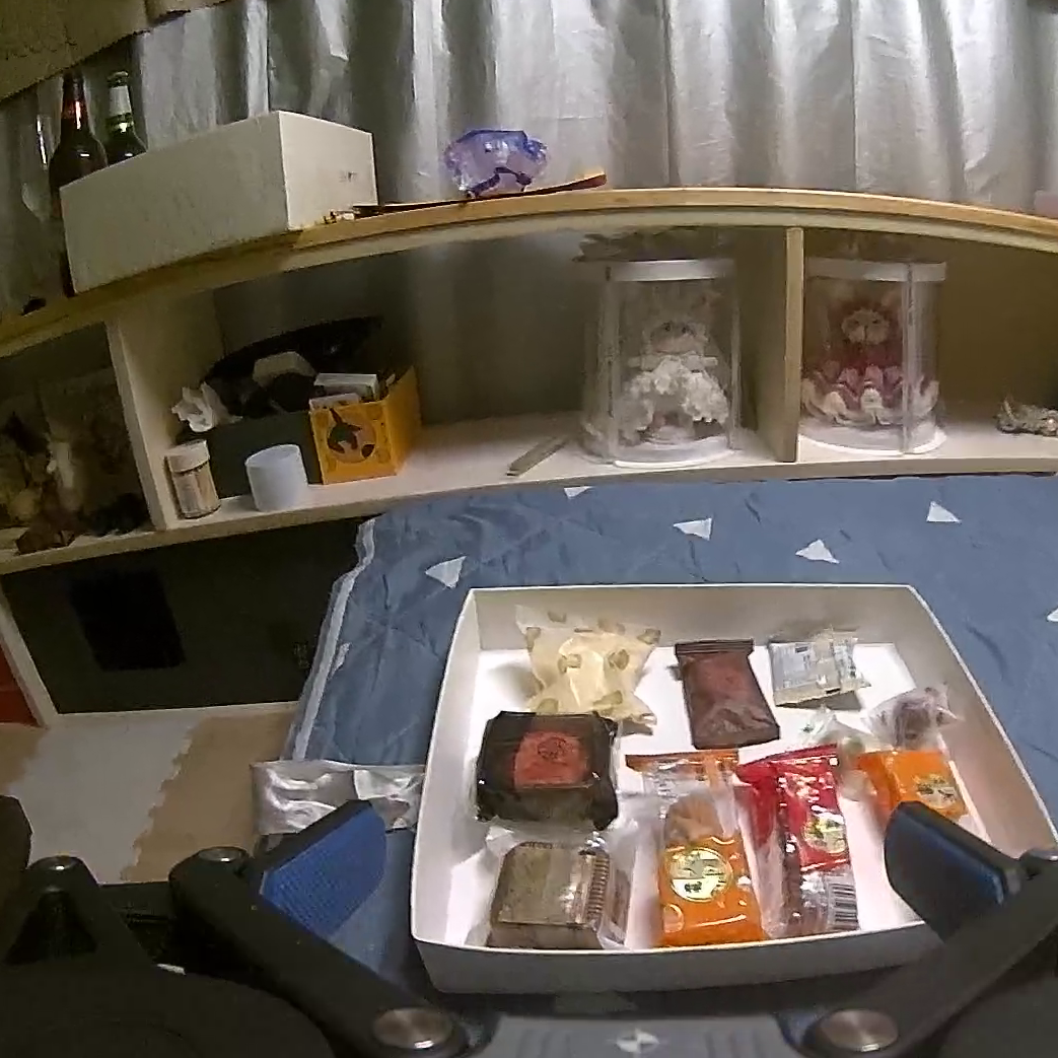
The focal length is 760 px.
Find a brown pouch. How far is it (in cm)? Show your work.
Position in the image: (726, 691)
Edges: (684, 701), (758, 685)
Size in pixels = √((758 − 684)² + (701 − 685)²) = 76 px
Physical size ≈ 4.9 cm
Depth = focal length × physical size ÷ size in pixels = 760 × 4.9 ÷ 76 = 49.0 cm
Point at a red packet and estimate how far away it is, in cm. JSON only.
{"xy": [802, 834], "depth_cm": 36.8}
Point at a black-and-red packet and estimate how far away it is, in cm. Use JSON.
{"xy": [547, 767], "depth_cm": 39.6}
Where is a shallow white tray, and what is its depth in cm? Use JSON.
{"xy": [961, 671], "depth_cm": 45.3}
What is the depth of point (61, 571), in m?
0.761
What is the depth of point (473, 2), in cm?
69.6
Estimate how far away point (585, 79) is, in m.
0.787
